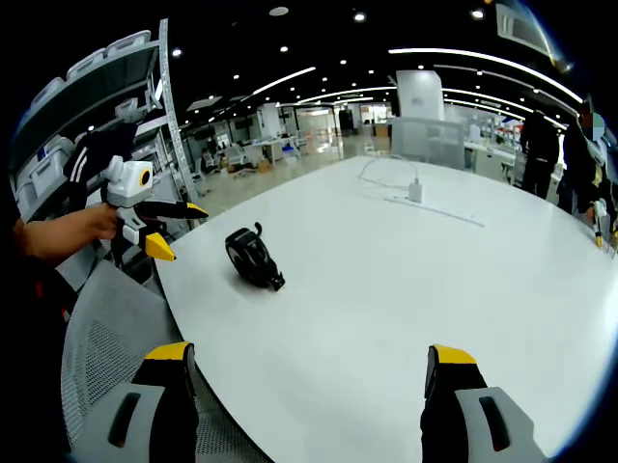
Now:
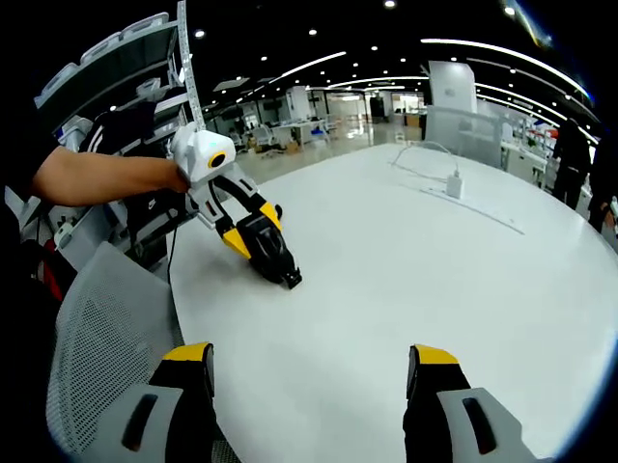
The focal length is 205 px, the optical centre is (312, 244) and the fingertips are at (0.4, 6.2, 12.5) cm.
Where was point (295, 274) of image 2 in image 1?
[279, 277]
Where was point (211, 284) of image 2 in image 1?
[204, 293]
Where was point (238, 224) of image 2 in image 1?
[228, 238]
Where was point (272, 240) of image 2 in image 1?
[258, 250]
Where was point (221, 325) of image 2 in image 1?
[215, 331]
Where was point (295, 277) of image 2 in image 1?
[279, 280]
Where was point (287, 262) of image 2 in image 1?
[271, 269]
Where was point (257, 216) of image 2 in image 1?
[243, 231]
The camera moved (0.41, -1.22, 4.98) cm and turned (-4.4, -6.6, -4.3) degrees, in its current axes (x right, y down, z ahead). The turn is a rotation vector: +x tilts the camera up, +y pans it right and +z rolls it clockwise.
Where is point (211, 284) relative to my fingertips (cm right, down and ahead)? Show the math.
Same point in image 1: (204, 293)
Lens distortion: too large to triangulate
Depth by eye ≈ 29.9 cm
Right of the camera ≈ -16.2 cm
Down from the camera ≈ 6.5 cm
Offset = (right, down, depth) - fingertips = (-16.2, 6.5, 29.9) - (0.4, 6.2, 12.5) = (-16.6, 0.3, 17.4) cm
Between the fingers? no
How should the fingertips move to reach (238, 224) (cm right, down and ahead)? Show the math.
Same point in image 1: (228, 238)
Lens distortion: too large to triangulate
Depth by eye ≈ 26.5 cm
Right of the camera ≈ -9.9 cm
Down from the camera ≈ -2.7 cm
Offset = (right, down, depth) - fingertips = (-9.9, -2.7, 26.5) - (0.4, 6.2, 12.5) = (-10.3, -8.9, 14.0) cm
Between the fingers? no
